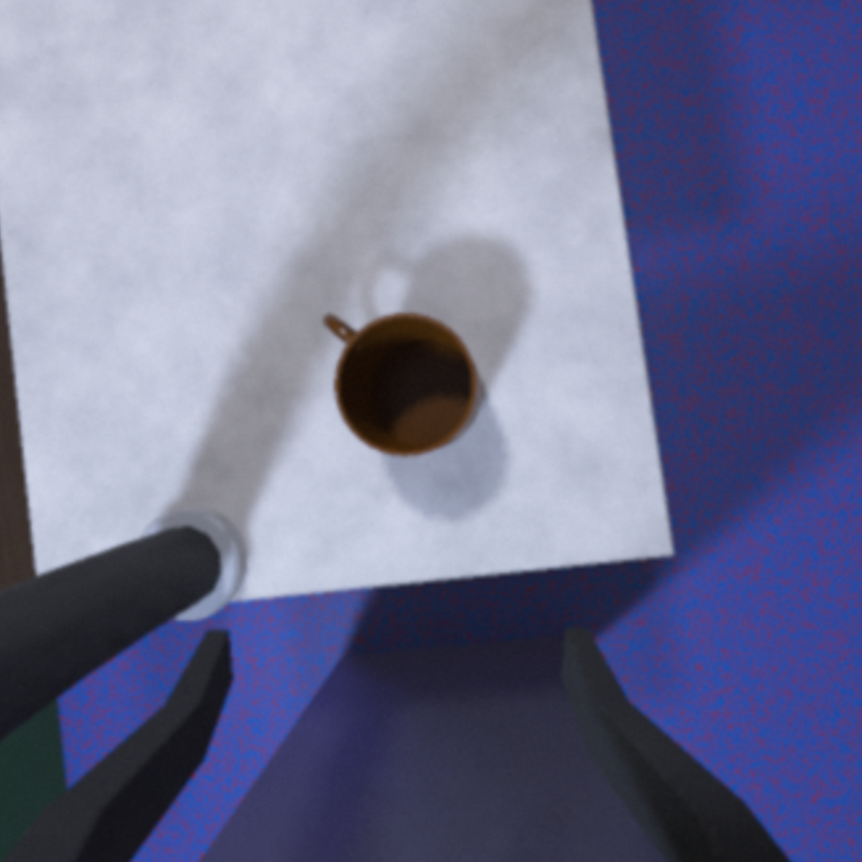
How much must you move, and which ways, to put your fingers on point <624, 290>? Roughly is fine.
right by 17 cm, up by 6 cm, forward by 36 cm
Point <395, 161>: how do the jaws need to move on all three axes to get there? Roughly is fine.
left by 0 cm, up by 15 cm, forward by 42 cm
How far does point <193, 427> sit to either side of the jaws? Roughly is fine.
left by 17 cm
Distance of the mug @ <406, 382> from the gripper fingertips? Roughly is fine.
roughly 36 cm
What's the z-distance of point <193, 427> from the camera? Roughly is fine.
roughly 55 cm
